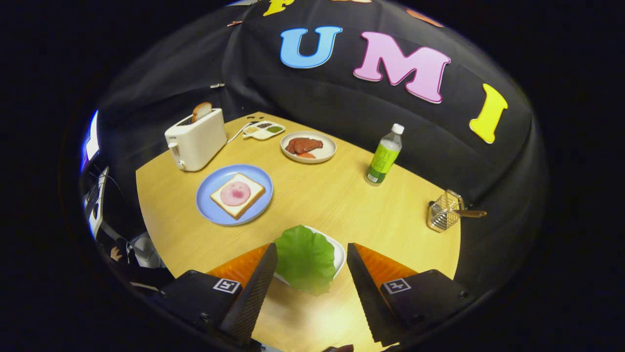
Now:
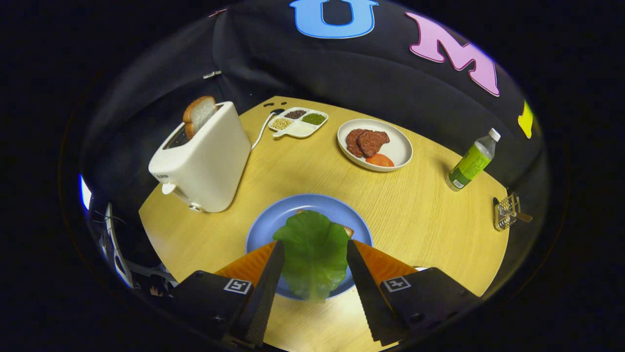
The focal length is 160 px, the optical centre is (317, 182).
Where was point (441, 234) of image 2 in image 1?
[342, 209]
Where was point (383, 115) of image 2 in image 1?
[332, 130]
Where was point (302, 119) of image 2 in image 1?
[266, 128]
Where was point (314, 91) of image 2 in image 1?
[285, 110]
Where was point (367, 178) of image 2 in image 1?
[292, 166]
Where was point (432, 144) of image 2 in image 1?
[366, 152]
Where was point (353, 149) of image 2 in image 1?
[289, 147]
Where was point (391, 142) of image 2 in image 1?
[323, 147]
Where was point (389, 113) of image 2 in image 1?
[336, 129]
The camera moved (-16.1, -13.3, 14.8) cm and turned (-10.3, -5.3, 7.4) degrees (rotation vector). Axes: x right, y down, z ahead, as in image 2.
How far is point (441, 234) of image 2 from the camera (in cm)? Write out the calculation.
Same point in image 1: (342, 209)
Lens distortion: too large to triangulate
Depth ≈ 24.9 cm
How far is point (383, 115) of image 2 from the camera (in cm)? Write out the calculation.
Same point in image 1: (332, 130)
Lens distortion: too large to triangulate
Depth ≈ 52.3 cm
